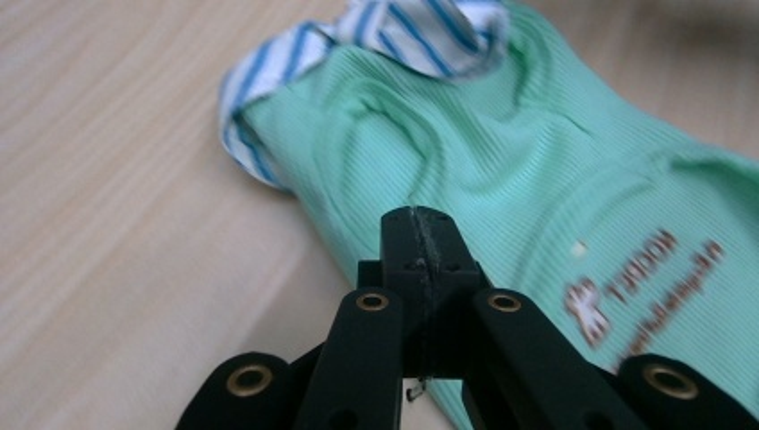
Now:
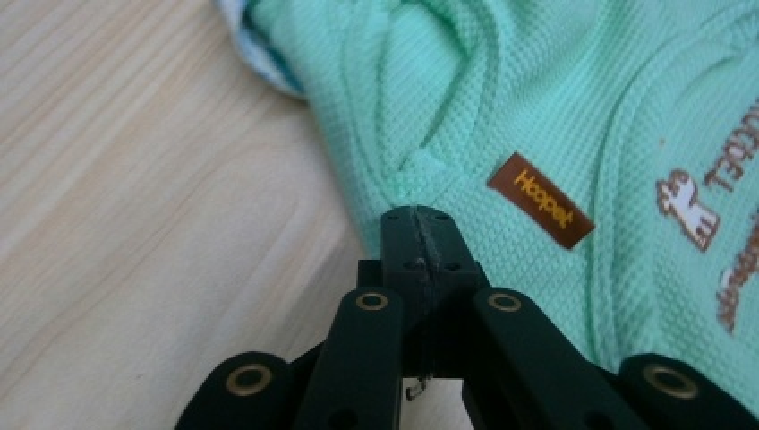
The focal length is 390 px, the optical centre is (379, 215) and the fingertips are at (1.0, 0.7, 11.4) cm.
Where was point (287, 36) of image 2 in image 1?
[270, 129]
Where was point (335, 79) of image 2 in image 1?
[314, 159]
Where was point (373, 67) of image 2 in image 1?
[340, 152]
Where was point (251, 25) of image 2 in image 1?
[240, 121]
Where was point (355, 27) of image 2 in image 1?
[327, 125]
